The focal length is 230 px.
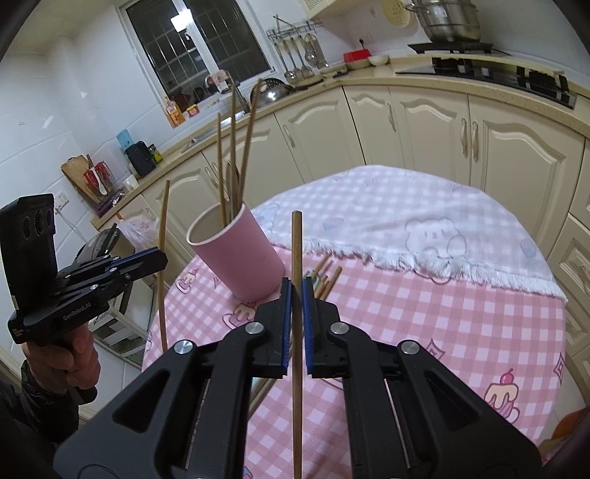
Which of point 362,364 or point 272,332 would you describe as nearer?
point 362,364

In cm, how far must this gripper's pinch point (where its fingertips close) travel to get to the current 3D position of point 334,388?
11.8

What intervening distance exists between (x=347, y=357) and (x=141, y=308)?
1.120 meters

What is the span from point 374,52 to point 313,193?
1.666 meters

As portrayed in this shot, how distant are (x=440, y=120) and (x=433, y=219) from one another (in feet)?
2.066

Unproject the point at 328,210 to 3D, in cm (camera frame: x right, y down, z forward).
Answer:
(4.9, -2.6, 35.7)

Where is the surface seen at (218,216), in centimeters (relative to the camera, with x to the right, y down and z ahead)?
(-10.1, -1.4, 28.2)

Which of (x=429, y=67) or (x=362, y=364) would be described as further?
(x=429, y=67)

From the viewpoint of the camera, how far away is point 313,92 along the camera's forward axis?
42.98 inches

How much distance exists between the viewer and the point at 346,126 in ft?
4.100

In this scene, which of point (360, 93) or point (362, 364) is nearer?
point (362, 364)

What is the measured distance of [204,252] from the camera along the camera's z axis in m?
0.225

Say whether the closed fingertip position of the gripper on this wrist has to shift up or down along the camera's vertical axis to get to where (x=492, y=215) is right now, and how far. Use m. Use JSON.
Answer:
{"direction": "up", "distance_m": 0.051}

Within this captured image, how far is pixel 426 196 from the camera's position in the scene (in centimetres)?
29.1

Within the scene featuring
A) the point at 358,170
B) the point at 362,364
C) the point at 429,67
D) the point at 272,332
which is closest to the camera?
the point at 362,364

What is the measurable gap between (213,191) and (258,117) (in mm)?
472

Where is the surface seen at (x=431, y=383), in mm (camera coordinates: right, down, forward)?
(44, 51, 51)

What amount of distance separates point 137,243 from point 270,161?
886mm

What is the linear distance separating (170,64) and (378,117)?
1.546 m

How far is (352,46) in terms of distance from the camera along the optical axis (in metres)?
1.438

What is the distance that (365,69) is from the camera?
1263mm

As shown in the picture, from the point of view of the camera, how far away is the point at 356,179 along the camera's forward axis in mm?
393

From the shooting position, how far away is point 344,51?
145.4 centimetres

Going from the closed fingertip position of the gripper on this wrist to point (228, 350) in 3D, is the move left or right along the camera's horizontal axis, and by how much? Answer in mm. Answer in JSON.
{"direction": "left", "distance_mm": 24}

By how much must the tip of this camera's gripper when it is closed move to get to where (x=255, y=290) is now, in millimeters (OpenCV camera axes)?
(-52, 41, 138)

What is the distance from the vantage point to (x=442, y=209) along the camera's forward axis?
0.856ft

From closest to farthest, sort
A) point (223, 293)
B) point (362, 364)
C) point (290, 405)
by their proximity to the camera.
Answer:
point (362, 364) < point (290, 405) < point (223, 293)
